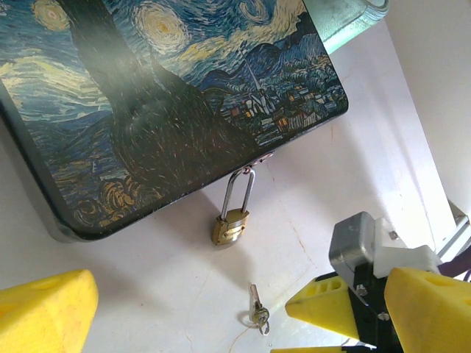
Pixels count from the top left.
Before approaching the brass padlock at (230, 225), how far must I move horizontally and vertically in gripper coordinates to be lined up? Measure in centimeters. left by 0.7 cm and down by 6.4 cm
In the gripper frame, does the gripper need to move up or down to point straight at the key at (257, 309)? down
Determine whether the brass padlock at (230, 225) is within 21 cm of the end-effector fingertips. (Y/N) Y
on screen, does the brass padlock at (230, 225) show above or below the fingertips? above
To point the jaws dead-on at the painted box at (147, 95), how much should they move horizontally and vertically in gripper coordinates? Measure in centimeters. left by 4.7 cm and up by 4.5 cm
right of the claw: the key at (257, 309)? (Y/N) Y
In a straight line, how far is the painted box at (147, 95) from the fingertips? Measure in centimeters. approximately 10.3 cm
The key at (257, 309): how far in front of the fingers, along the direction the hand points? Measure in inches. approximately 4.3 in
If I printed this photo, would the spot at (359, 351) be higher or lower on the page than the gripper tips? lower
